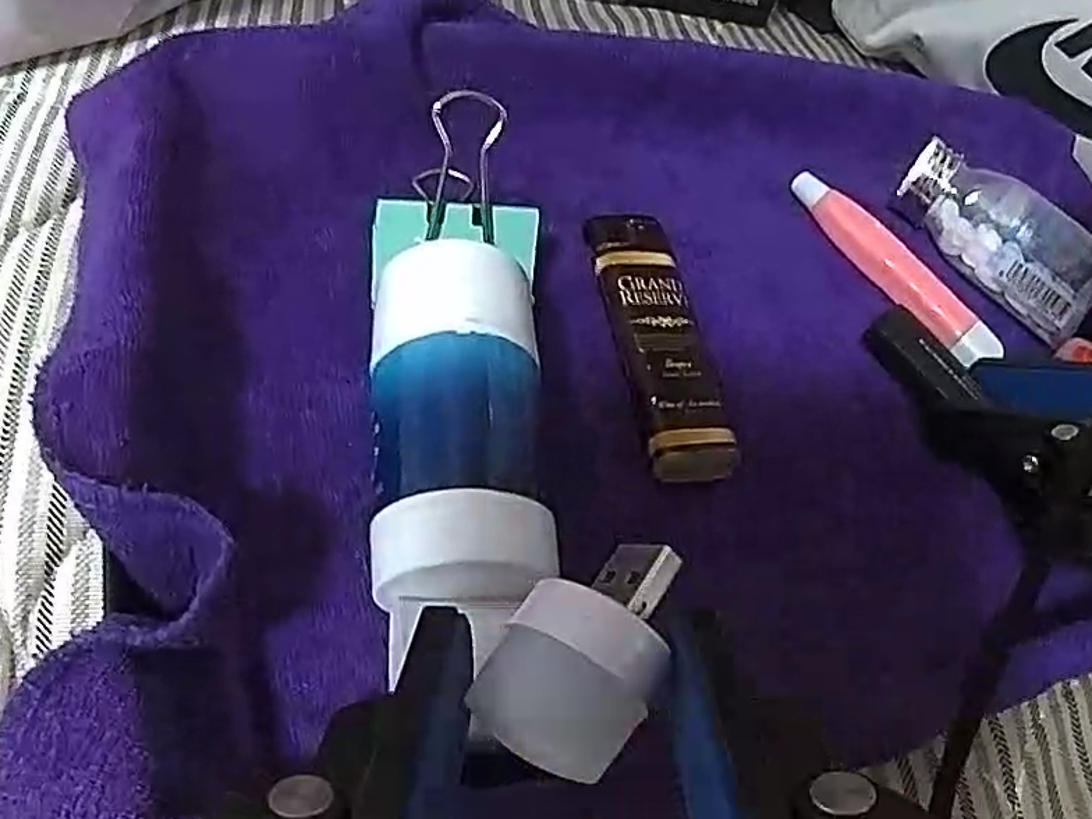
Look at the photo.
Right or left: which direction should I push the purple towel @ (860, 534) to close its gap with the photo's centre line?
left
Sweeping the gripper from the image's left edge toward its right edge, which object does it meet first, the blue-and-white tube or the brown Grand Reserve bottle @ (659, 348)?
the blue-and-white tube
If the brown Grand Reserve bottle @ (659, 348) slides right in the image, does the sideways gap between it and the blue-and-white tube get smaller?
no
Of the brown Grand Reserve bottle @ (659, 348) and the white USB night light, is the brown Grand Reserve bottle @ (659, 348) the one that isn't nearer the camera?
yes
Would the white USB night light need a longer hook than the blue-and-white tube to pull it in to the camera?
no
Reading the picture downward from its upper edge, which comes last, the blue-and-white tube or the white USB night light?
the white USB night light
